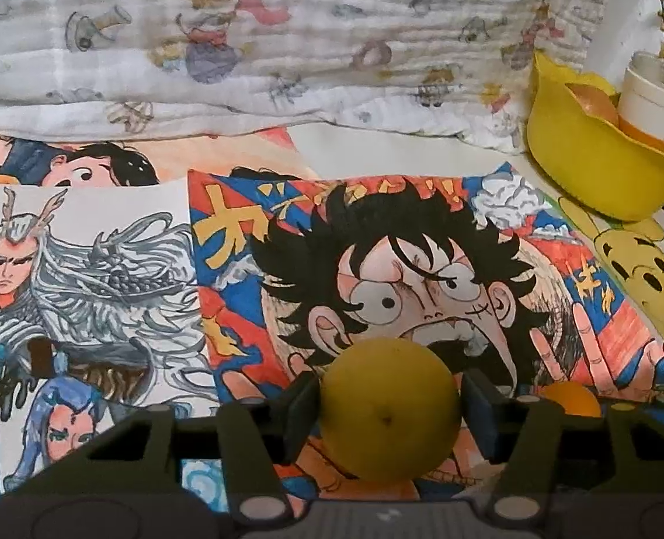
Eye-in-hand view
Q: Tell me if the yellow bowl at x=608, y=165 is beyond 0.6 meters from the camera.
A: No.
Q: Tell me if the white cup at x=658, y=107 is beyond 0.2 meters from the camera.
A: Yes.
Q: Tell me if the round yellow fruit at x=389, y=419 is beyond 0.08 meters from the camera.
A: Yes.
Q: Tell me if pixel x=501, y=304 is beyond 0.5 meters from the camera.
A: No.
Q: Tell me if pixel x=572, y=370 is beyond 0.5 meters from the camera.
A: No.
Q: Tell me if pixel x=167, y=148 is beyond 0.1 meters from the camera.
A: Yes.
